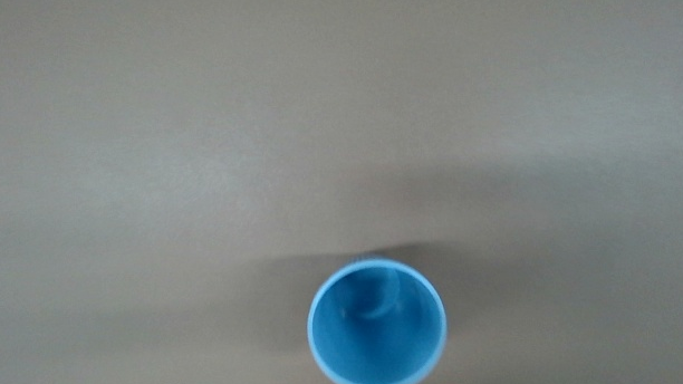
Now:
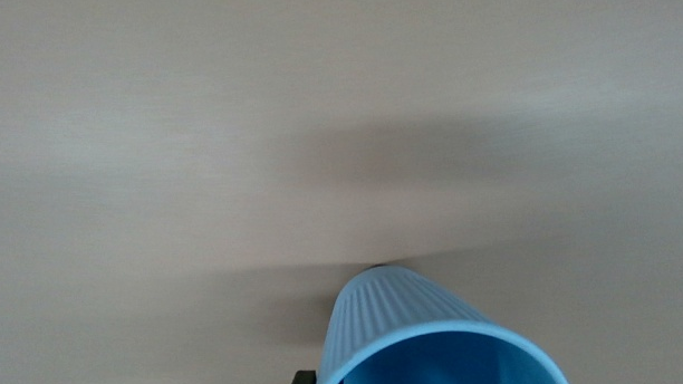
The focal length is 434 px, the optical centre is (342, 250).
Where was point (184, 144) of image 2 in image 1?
[287, 176]
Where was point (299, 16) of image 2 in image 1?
[358, 100]
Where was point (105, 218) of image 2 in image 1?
[237, 222]
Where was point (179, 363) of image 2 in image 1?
[277, 316]
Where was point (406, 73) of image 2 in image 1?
[422, 131]
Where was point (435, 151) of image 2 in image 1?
[441, 178]
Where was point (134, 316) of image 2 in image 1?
[251, 284]
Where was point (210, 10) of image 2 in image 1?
[305, 98]
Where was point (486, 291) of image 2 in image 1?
[477, 268]
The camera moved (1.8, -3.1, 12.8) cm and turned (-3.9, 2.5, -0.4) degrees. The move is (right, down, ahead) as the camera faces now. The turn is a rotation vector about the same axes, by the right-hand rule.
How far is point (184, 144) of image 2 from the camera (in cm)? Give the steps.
Same point in image 1: (287, 176)
Lens distortion: small
With the camera's turn undone = (287, 176) rotated by (3.9, -2.5, 0.4) degrees = (267, 144)
Parallax in x = 267 - 184 = 83 px
Pixels from centre = 267 - 342 = -75 px
Depth = (focal length * move right - pixels from centre * move ahead) / parallax = (434 * 1.8 - (-75) * 12.8) / 83 = (781.2 - (-960)) / 83 = 1741.2 / 83 = 21.0 cm
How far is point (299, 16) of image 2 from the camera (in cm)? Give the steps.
Same point in image 1: (358, 100)
Lens distortion: small
With the camera's turn undone = (358, 100) rotated by (3.9, -2.5, 0.4) degrees = (340, 66)
Parallax in y = 66 - 16 = 50 px
Pixels from centre = 66 - 250 = -184 px
Depth = (focal length * move down - pixels from centre * move ahead) / parallax = (434 * (-3.1) - (-184) * 12.8) / 50 = (-1345.4 - (-2355.2)) / 50 = 1009.8 / 50 = 20.2 cm
